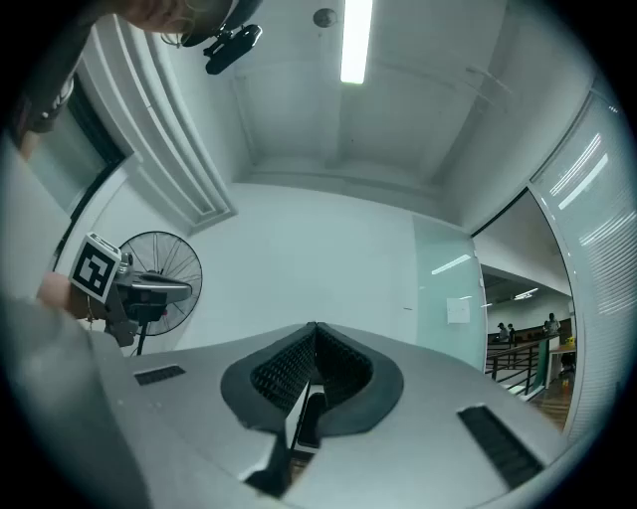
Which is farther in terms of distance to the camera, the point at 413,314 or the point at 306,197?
the point at 306,197

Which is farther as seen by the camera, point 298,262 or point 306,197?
point 306,197

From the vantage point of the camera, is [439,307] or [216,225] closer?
[439,307]

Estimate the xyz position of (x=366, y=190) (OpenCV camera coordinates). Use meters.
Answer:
(0.614, -0.797, 1.851)

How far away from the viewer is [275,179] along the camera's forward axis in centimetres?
191.8

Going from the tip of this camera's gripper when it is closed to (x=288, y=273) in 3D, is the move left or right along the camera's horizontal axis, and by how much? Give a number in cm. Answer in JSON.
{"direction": "left", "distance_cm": 26.0}

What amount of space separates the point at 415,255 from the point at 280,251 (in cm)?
128.7

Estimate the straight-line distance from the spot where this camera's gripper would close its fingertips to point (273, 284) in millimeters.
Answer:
1173

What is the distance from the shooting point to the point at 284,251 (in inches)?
52.25

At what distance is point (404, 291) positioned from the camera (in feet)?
3.861

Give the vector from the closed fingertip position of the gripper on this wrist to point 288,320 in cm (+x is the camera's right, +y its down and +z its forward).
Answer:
(-23.6, 47.9, 96.9)

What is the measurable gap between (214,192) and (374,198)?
182.9 centimetres

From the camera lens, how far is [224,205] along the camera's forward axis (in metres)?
1.428

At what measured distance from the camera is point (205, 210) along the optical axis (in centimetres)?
156.2

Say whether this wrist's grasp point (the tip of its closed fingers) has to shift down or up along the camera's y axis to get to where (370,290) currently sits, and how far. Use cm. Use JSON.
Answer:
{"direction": "down", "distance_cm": 27.6}

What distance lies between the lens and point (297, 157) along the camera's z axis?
6.892ft

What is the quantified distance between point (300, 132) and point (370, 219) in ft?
4.939

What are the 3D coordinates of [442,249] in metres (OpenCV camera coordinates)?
(1.283, -0.020, 1.325)

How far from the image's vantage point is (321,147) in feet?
5.981

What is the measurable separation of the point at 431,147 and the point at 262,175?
2369mm

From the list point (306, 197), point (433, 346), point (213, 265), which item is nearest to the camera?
point (433, 346)

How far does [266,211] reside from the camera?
1.534 m

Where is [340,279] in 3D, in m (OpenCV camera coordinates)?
(0.173, 0.239, 1.224)

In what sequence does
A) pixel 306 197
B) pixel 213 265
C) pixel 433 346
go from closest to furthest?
pixel 433 346, pixel 213 265, pixel 306 197

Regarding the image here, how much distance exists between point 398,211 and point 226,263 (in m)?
1.877

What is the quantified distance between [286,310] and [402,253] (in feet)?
3.832

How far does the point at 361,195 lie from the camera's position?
1811mm
